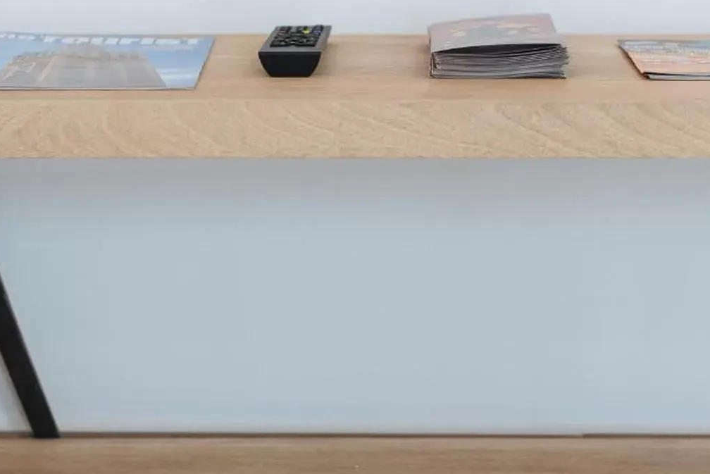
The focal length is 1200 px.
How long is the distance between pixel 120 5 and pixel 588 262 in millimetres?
682

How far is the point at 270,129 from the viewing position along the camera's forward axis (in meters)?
1.15

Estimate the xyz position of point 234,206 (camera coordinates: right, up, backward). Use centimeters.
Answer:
(-16, 4, -158)

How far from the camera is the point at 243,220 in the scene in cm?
158

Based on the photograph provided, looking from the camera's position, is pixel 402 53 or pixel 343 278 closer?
pixel 402 53

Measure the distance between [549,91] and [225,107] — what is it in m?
0.32

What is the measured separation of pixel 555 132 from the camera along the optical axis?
1.14 meters

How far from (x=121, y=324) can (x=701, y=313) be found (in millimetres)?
772

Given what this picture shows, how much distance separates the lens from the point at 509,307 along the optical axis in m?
1.60

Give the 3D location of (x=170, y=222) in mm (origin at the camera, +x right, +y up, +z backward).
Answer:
(-240, 20, -1583)

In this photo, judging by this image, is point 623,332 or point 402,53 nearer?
point 402,53

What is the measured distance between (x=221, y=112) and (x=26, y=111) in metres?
0.18

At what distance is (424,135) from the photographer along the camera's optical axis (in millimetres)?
1147

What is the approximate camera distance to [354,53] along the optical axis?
1344 millimetres

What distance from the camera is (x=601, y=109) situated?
113 centimetres

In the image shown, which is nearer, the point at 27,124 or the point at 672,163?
the point at 27,124

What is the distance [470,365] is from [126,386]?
466 millimetres

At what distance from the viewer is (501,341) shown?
5.32ft

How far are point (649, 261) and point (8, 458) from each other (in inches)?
34.0

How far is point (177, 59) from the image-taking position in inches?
51.1

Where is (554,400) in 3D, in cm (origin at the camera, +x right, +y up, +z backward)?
(27, -22, -164)
